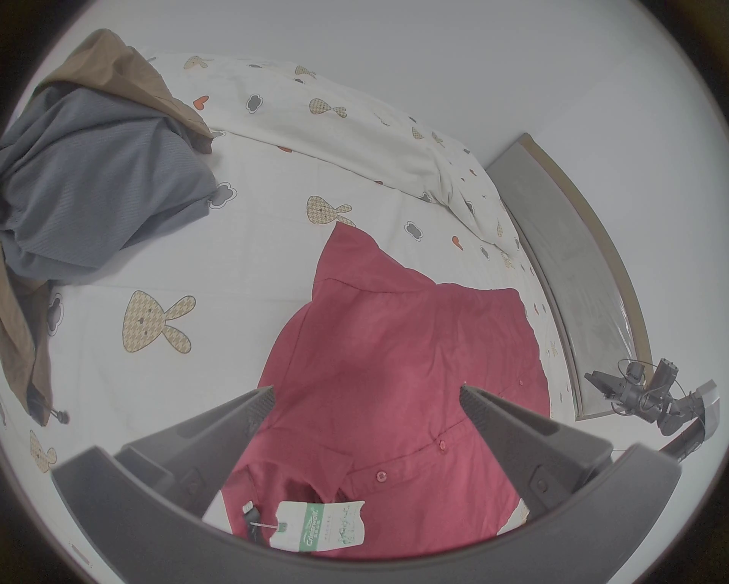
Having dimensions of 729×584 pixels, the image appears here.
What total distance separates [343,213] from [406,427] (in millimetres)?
312

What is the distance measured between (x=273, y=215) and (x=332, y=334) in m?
0.185

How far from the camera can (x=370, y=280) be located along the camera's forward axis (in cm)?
18.4

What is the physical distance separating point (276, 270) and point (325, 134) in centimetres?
31.6

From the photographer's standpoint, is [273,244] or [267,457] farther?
[273,244]

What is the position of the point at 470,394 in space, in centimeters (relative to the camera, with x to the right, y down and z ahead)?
(4.9, 4.7, 7.8)

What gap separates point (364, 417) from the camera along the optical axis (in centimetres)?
18.5

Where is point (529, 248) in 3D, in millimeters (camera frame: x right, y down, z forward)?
(861, -232, 829)

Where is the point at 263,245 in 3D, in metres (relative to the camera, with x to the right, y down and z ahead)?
(-0.122, -0.057, 0.218)

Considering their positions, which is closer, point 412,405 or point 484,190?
point 412,405

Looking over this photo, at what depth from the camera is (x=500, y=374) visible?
32.1 cm

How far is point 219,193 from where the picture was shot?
21.3cm

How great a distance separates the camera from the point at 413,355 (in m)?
0.228

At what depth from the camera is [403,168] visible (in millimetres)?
403

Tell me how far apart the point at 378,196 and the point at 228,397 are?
0.399m

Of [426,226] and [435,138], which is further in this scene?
[435,138]

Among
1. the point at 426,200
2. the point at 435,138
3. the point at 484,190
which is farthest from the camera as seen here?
the point at 435,138

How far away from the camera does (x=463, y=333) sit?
304 mm

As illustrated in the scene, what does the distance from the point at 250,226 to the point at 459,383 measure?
0.360m

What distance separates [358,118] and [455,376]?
520 mm

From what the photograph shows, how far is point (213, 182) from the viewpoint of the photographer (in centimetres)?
19.3

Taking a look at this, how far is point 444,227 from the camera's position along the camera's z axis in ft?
1.473

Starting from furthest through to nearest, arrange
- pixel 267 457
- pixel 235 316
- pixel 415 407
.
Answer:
1. pixel 415 407
2. pixel 235 316
3. pixel 267 457
